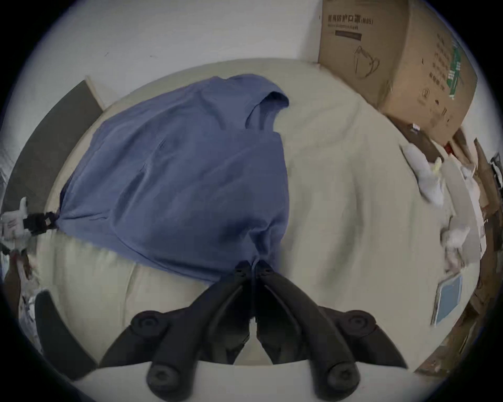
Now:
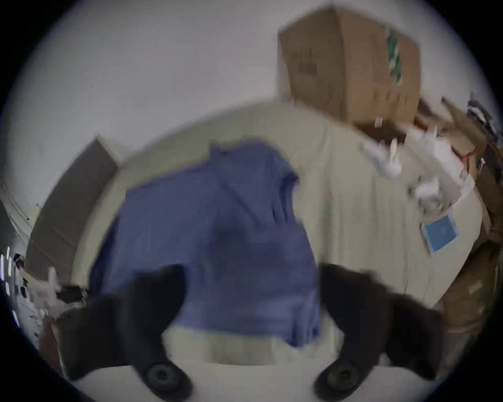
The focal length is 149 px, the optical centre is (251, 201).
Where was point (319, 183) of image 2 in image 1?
[345, 178]
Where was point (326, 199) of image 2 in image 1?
[352, 214]
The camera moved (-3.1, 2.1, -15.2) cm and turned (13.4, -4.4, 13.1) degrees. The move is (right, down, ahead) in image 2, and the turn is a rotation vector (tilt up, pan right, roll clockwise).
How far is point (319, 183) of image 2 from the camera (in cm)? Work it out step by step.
Match in image 1: (345, 178)
Lens distortion: too large to triangulate
Depth by eye: about 30.0 cm
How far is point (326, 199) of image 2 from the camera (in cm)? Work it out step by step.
Match in image 1: (352, 214)
Lens distortion: too large to triangulate
Depth by eye: about 27.1 cm
